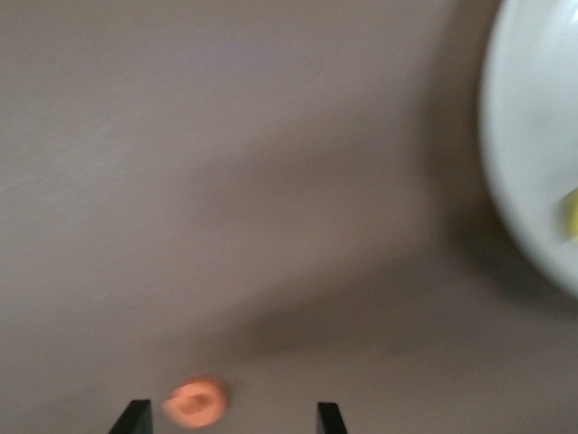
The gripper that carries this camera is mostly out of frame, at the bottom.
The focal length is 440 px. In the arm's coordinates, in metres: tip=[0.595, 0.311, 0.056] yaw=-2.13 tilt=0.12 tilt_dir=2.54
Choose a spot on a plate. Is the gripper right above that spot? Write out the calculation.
Plate: at (551, 67)
Where the gripper would land: (243, 354)
Error right in the picture ≈ 0.135 m
Error up in the picture ≈ 0.134 m
Picture right, in the arm's axes = (cos(yaw), sin(yaw)) = (cos(-2.13), sin(-2.13)) = (-0.531, -0.848)
Picture up, in the arm's axes = (-sin(yaw), cos(yaw)) = (0.848, -0.531)
Move = error right * picture right + error up * picture up = 0.135 * (-0.531, -0.848) + 0.134 * (0.848, -0.531) = (0.042, -0.186) m
Target = tip + move = (0.595, 0.311) + (0.042, -0.186) = (0.637, 0.125) m
Length of the move = sqrt(0.042^2 + (-0.186)^2) = 0.191 m
Lined up (within 0.02 m)? 0.191 >= 0.02, so no
